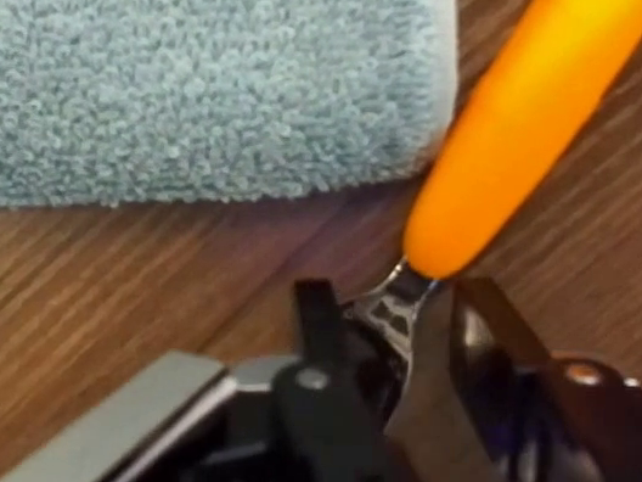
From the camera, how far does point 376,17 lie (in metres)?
0.165

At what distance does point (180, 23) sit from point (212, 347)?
68 mm

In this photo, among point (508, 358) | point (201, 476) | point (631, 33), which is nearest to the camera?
point (201, 476)

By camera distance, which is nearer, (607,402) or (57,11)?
(607,402)

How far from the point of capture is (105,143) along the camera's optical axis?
165 millimetres

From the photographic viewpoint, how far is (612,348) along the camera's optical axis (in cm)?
19.5

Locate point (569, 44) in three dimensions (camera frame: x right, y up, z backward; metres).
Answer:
(0.047, 0.037, -0.174)

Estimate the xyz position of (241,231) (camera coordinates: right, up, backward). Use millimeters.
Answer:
(-17, 2, -187)

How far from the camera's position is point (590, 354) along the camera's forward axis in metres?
0.194

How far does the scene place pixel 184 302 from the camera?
0.615ft

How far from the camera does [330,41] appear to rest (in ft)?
0.543

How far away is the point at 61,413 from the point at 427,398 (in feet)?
0.257

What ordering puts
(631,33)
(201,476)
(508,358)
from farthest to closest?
(631,33), (508,358), (201,476)

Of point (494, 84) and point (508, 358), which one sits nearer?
point (508, 358)

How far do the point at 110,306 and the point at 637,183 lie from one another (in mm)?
114

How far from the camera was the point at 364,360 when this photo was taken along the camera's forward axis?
175 mm

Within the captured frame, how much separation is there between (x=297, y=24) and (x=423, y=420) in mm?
87

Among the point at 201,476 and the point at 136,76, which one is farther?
the point at 136,76

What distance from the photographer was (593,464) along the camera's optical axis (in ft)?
0.350

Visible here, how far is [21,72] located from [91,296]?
0.166 ft

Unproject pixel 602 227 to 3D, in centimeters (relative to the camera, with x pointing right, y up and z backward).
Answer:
(5.9, 0.3, -19.2)

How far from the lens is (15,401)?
0.187m
